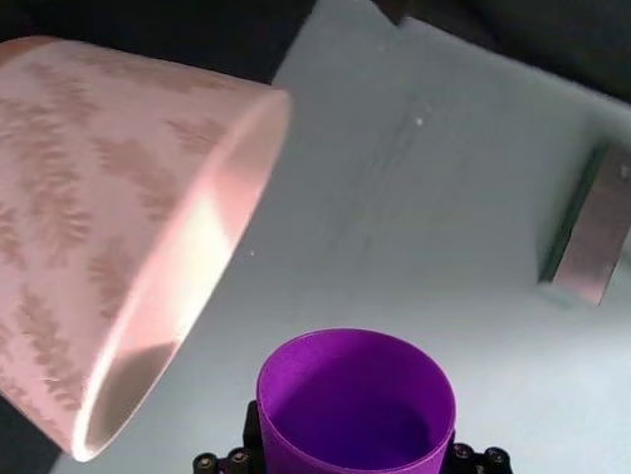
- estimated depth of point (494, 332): 0.790 meters
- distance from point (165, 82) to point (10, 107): 0.038 meters
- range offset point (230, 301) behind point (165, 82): 0.631 meters
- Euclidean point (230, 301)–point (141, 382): 0.570 meters
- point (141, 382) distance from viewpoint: 0.196 meters
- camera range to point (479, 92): 0.838 meters
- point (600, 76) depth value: 0.777 meters
